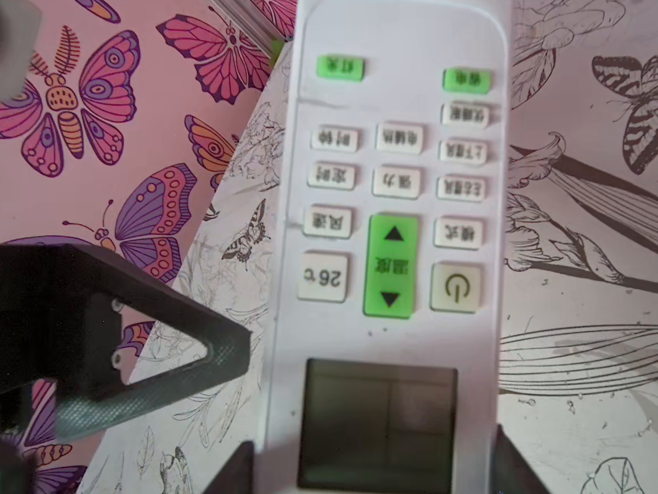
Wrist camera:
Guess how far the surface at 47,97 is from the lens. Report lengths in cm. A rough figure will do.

52 centimetres.

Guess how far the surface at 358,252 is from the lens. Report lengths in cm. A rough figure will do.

9 centimetres.

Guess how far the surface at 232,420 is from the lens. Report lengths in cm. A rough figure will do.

38 centimetres.

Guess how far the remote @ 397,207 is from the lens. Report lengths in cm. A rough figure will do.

9 centimetres.

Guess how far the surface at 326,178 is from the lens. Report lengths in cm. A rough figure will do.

9 centimetres.

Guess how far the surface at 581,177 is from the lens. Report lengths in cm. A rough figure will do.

23 centimetres.

